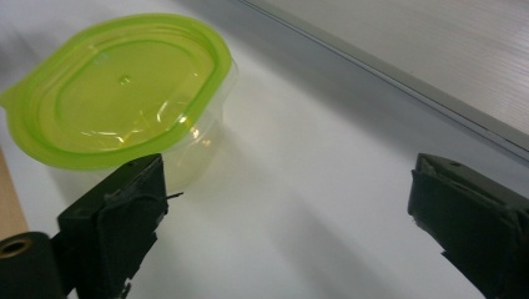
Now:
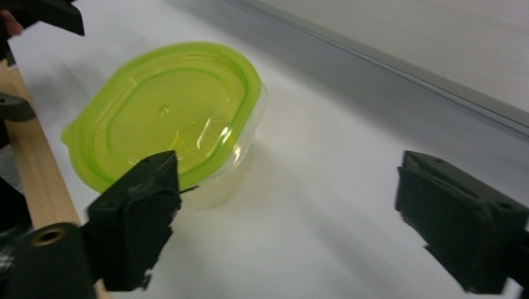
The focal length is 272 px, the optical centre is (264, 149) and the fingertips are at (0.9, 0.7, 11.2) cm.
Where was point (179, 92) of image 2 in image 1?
[141, 62]
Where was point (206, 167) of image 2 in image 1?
[164, 140]
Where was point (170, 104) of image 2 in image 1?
[132, 74]
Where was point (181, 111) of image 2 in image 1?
[144, 82]
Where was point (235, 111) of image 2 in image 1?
[201, 86]
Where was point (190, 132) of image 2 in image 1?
[151, 105]
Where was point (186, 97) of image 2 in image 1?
[149, 68]
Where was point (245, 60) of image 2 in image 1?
[217, 35]
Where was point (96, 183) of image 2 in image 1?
[36, 151]
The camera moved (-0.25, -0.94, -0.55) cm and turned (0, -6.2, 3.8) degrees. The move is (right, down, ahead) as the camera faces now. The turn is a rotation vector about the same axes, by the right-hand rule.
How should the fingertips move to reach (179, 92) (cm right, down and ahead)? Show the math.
Match in image 1: (141, 62)
Lens distortion: small
Without the rotation = (141, 62) rotated by (0, 6.2, -3.8) degrees = (170, 73)
Disparity in y = 73 - 92 = -19 px
Pixels from centre = 73 - 149 = -76 px
Depth = (focal length * move down - pixels from centre * move ahead) / disparity = (272 * (-0.94) - (-76) * (-0.55)) / (-19) = (-255.68 - 41.8) / (-19) = -297.48 / (-19) = 15.7 cm
Right of the camera = (x - centre x) * depth / focal length = (179 - 264) * 15.7 / 272 = -4.9 cm
Down from the camera = (y - centre y) * depth / focal length = (92 - 149) * 15.7 / 272 = -3.3 cm
Offset = (right, down, depth) - fingertips = (-4.9, -3.3, 15.7) - (0.9, 0.7, 11.2) = (-5.8, -4.0, 4.5) cm
Between the fingers? no
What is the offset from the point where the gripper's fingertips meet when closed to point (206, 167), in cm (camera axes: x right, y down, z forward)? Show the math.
Match in image 1: (164, 140)
Lens distortion: small
Without the rotation = (164, 140) rotated by (0, 6.2, -3.8) degrees = (196, 146)
Disparity in y = 146 - 167 = -21 px
Pixels from centre = 146 - 149 = -3 px
Depth = (focal length * move down - pixels from centre * move ahead) / disparity = (272 * (-0.94) - (-3) * (-0.55)) / (-21) = (-255.68 - 1.65) / (-21) = -257.33 / (-21) = 12.3 cm
Right of the camera = (x - centre x) * depth / focal length = (206 - 264) * 12.3 / 272 = -2.6 cm
Down from the camera = (y - centre y) * depth / focal length = (167 - 149) * 12.3 / 272 = 0.8 cm
Offset = (right, down, depth) - fingertips = (-2.6, 0.8, 12.3) - (0.9, 0.7, 11.2) = (-3.5, 0.1, 1.1) cm
Between the fingers? maybe
